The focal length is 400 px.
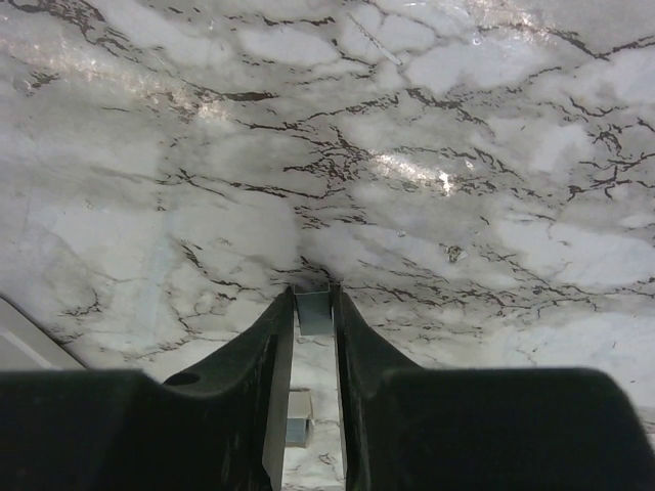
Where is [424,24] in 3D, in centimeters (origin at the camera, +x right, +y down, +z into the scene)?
(2.3, -5.5, 9.8)

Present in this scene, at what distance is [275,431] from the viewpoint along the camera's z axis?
0.341ft

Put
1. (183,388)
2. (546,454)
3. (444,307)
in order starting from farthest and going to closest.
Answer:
(444,307) > (183,388) > (546,454)

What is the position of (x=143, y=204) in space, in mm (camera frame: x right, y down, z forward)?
(-58, -14, 124)

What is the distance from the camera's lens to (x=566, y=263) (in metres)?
0.148

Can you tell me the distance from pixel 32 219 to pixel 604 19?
172 mm

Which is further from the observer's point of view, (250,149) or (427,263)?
(427,263)

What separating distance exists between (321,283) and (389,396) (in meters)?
0.109

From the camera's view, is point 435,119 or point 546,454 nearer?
point 546,454

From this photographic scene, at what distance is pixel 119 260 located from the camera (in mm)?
137

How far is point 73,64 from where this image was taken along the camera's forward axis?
100mm

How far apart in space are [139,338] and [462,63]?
150 millimetres

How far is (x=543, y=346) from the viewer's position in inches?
6.92

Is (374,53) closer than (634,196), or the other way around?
(374,53)

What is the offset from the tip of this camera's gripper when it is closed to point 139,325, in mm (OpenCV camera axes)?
(-68, 11, 7)

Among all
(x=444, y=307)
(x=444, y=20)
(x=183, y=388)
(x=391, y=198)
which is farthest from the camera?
(x=444, y=307)

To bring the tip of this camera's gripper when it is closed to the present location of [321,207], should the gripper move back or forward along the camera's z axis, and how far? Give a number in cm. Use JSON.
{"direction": "back", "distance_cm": 2.1}

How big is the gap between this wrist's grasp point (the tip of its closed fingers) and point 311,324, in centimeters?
1.3

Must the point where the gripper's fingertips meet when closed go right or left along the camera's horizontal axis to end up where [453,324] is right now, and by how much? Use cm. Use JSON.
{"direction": "right", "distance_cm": 5.7}

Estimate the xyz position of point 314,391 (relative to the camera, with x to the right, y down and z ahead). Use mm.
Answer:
(-7, 67, 187)

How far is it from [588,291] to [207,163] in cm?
14.9

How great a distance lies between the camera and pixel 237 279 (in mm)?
144

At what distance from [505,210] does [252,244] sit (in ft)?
0.278

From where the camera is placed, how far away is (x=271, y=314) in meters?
0.117

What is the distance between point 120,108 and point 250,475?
9.5cm

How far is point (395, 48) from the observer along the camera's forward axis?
102 millimetres

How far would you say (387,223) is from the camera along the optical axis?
0.133 m
